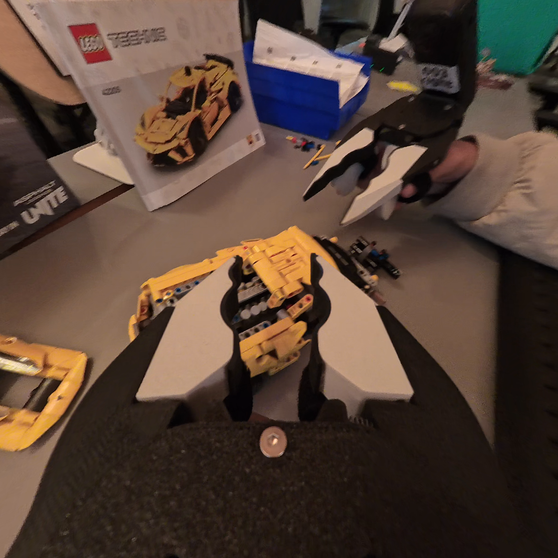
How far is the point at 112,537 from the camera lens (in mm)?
38

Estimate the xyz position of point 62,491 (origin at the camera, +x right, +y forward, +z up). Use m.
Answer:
(-0.042, 0.046, -0.042)

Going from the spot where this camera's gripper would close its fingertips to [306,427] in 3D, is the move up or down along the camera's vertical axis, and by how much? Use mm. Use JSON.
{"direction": "down", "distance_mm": 48}

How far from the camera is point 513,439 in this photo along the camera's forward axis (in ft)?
0.57

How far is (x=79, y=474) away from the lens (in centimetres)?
4.8

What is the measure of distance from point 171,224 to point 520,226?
16.52 inches

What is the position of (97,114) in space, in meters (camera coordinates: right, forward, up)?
(-0.186, 0.240, 0.169)

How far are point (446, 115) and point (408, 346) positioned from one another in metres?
0.26

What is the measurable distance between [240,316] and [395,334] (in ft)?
0.45

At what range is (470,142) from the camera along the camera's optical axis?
0.27m

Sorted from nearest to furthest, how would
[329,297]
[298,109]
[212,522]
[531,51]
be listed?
1. [212,522]
2. [329,297]
3. [298,109]
4. [531,51]

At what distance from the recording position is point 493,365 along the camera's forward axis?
22.1 cm

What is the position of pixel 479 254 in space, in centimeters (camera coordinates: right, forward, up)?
(26.5, 30.8, 3.2)

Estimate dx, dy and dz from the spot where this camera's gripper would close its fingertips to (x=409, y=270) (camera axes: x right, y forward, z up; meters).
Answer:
(0.160, 0.133, -0.004)

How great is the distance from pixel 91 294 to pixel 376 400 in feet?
0.95

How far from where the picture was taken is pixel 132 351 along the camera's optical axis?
0.243 feet

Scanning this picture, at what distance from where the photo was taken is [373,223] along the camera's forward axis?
0.34 m

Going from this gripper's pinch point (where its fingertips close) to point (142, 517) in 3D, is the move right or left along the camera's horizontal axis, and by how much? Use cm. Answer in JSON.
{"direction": "left", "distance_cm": 2.3}

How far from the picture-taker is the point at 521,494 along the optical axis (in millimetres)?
154

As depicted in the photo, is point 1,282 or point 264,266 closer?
point 264,266

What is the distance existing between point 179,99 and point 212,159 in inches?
3.44

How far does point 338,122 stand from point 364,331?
49.5 centimetres

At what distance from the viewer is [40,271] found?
0.850 feet

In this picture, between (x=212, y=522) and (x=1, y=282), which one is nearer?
(x=212, y=522)

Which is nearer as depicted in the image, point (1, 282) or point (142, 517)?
point (142, 517)

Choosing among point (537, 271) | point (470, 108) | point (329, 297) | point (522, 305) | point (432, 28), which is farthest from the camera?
point (470, 108)

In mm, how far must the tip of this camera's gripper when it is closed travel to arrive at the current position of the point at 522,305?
271
